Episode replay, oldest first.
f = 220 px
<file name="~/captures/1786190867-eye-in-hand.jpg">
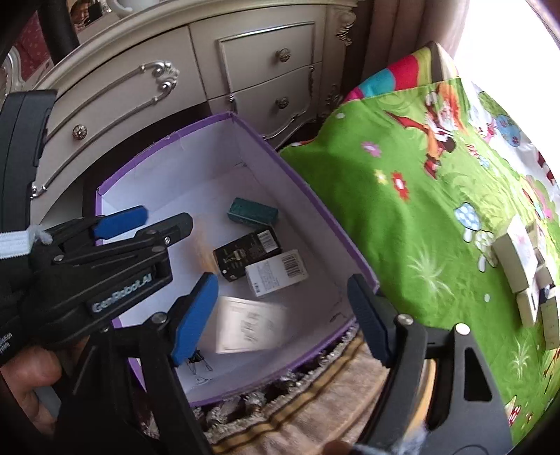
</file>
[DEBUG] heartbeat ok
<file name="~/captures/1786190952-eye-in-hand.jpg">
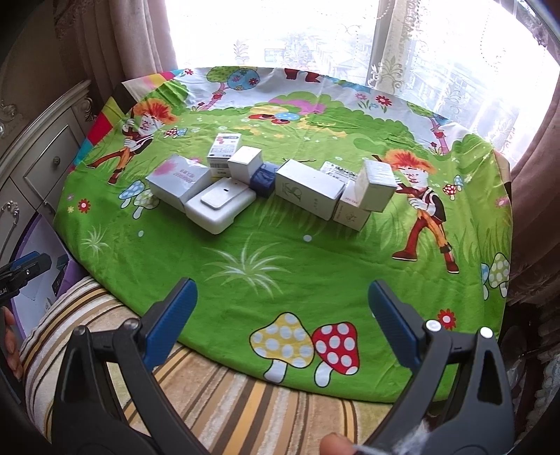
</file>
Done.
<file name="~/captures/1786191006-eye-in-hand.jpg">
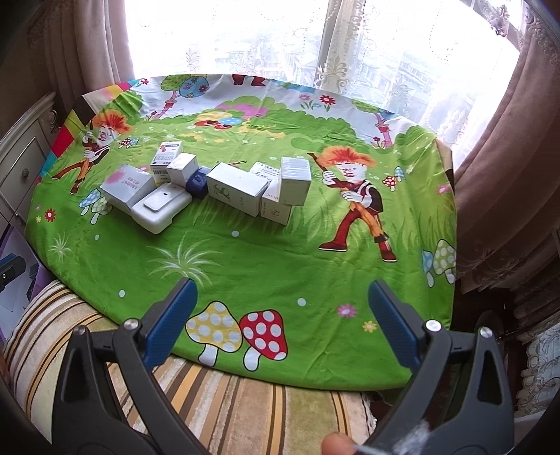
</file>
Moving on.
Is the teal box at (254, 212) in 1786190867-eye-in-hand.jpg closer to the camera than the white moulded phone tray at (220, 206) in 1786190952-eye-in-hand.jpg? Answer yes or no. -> no
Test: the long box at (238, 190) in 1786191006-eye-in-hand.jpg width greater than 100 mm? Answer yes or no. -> no
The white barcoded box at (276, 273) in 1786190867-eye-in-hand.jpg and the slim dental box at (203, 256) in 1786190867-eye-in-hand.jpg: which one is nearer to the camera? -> the white barcoded box
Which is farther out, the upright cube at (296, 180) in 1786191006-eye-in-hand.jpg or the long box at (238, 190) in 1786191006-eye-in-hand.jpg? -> the long box
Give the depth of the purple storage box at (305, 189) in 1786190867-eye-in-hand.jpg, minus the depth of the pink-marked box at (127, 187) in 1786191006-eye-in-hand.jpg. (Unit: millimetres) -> -48 mm
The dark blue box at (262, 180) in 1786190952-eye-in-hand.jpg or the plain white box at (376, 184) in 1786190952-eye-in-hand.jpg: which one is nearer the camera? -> the plain white box
